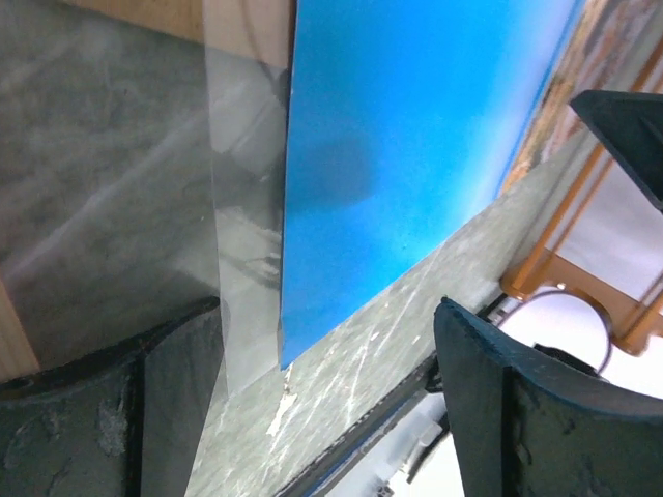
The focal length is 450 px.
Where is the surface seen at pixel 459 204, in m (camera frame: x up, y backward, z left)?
(0.027, -0.276, -0.080)

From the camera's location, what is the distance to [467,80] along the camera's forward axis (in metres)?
0.187

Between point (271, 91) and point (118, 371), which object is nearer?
point (118, 371)

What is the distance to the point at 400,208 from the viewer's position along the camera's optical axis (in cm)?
21.6

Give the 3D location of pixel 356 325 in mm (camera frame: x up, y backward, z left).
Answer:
(-46, -265, -15)

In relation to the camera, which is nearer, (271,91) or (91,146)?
(91,146)

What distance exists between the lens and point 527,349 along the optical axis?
0.096 meters

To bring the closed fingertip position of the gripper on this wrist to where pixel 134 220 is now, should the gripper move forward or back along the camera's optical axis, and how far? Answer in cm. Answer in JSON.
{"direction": "back", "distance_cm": 4.1}

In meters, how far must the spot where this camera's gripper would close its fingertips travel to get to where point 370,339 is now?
0.157

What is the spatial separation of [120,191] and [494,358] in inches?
3.50

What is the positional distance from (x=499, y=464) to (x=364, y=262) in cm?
14.3

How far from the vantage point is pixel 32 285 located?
0.099 meters

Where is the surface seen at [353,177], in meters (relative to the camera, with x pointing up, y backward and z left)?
(0.027, -0.169, -0.009)

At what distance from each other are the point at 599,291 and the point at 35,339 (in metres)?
0.661

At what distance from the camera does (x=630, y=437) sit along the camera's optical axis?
0.150 feet

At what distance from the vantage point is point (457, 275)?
38.2 centimetres

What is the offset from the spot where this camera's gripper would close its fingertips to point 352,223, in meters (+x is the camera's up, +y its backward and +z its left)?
(0.029, -0.039, -0.011)

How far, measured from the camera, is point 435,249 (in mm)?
294

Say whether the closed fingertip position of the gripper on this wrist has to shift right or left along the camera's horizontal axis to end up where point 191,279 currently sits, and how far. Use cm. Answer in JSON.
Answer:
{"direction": "left", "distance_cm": 4.0}

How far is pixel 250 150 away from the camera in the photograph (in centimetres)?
12.4

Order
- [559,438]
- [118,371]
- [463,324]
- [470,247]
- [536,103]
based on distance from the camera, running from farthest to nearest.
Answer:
1. [470,247]
2. [536,103]
3. [463,324]
4. [118,371]
5. [559,438]

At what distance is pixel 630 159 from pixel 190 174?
0.848 ft

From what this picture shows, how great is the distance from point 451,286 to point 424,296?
56 millimetres

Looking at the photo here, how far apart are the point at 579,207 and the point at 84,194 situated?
2.177ft

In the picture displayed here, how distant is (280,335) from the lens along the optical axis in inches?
7.79

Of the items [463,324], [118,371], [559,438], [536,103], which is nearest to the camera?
[559,438]
